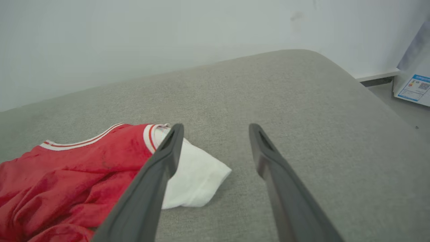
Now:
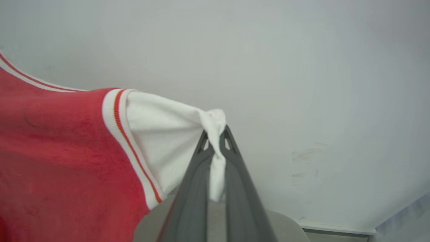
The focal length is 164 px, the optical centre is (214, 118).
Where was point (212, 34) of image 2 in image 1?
out of view
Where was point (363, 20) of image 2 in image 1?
out of view
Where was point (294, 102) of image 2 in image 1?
out of view
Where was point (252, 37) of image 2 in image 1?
out of view
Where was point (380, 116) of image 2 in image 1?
out of view
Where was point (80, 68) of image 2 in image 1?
out of view
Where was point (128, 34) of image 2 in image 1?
out of view
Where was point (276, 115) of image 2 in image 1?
out of view
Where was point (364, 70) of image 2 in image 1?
out of view
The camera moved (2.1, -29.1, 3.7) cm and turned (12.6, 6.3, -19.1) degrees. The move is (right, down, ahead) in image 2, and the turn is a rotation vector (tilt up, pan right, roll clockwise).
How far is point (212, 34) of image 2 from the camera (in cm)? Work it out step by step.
Match in image 1: out of view, so can't triangulate
Depth by eye ≈ 34.4 cm
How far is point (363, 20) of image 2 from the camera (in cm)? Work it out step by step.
Match in image 1: out of view, so can't triangulate
Depth by eye ≈ 32.1 cm
